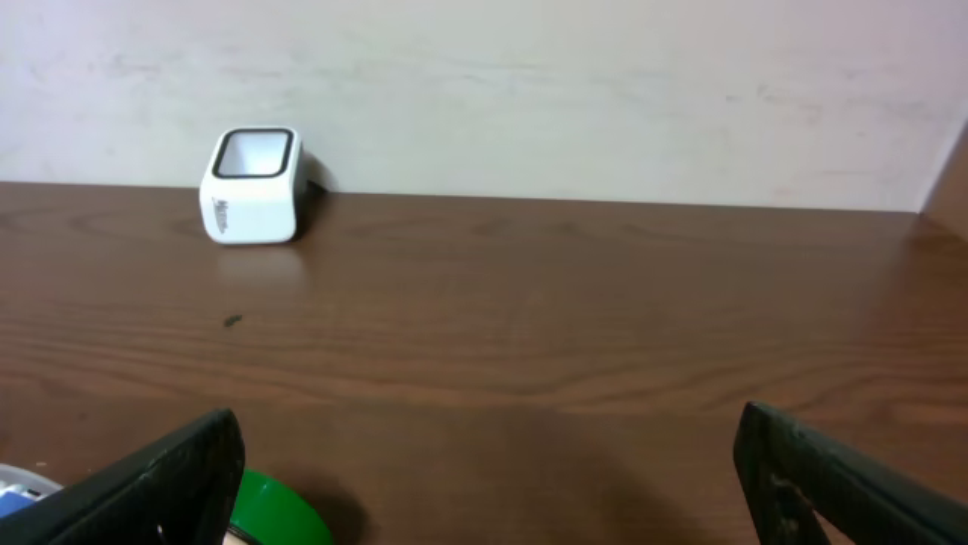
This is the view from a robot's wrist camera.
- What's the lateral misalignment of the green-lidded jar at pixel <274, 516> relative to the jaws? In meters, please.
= 0.080 to the left
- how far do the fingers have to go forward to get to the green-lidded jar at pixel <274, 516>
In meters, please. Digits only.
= 0.061
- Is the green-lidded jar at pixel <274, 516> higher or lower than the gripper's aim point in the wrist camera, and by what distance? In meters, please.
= 0.096 down
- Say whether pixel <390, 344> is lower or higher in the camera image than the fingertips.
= higher
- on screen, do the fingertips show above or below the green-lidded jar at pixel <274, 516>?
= above
